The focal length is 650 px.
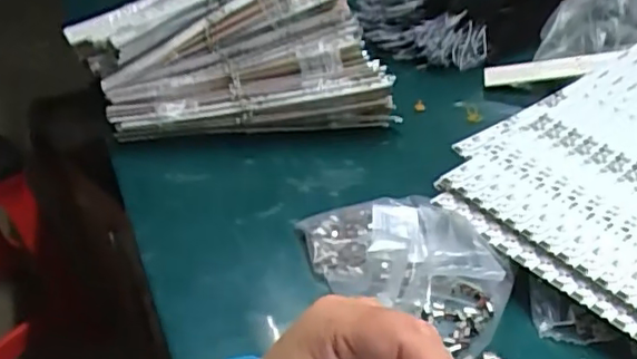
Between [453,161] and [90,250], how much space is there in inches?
39.87

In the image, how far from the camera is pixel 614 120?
629 millimetres

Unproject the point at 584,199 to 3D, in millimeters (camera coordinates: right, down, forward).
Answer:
(230, 16, 538)

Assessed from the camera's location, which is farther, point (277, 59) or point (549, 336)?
point (277, 59)

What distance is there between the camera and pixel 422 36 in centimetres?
90.8

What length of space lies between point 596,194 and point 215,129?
1.315 feet

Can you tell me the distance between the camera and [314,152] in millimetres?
710

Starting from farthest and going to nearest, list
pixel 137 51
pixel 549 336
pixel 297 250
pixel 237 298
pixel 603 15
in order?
pixel 603 15 → pixel 137 51 → pixel 297 250 → pixel 237 298 → pixel 549 336

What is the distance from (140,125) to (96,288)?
32.99 inches

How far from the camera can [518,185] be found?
55.2cm

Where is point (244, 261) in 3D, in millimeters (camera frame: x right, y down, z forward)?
(-62, 70, 555)

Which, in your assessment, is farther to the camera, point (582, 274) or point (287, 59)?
point (287, 59)

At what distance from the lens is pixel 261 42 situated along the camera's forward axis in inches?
31.32

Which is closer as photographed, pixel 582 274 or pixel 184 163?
pixel 582 274

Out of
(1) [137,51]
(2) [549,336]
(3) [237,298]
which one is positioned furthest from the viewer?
(1) [137,51]

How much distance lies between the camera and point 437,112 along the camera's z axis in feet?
2.68

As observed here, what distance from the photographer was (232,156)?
0.72 metres

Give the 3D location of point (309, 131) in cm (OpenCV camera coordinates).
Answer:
(-0.9, -5.4, 73.1)

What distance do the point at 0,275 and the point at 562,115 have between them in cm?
144.1

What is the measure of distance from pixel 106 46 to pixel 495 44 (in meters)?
0.53

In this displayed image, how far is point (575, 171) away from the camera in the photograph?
0.57 m

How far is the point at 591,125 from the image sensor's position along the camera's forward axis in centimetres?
61.9

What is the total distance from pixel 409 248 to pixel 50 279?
1.25 metres
